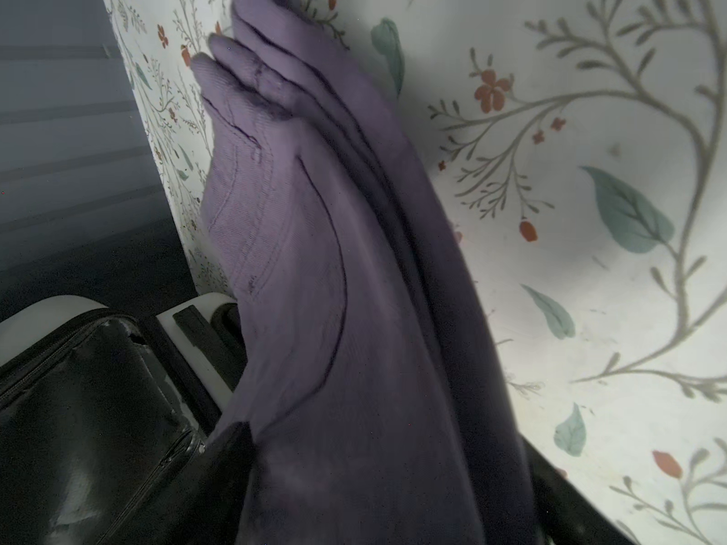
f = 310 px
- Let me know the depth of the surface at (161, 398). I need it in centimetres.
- Depth: 48.9 centimetres.
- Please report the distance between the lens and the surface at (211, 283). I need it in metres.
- 0.479 metres from the camera.
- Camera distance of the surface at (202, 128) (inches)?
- The camera is 11.0 inches from the surface at (202, 128).
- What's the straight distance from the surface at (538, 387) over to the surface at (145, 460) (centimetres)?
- The distance is about 60.1 centimetres.
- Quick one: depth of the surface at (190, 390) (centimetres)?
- Maybe 29.6 centimetres.
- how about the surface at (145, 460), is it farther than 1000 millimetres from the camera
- No.
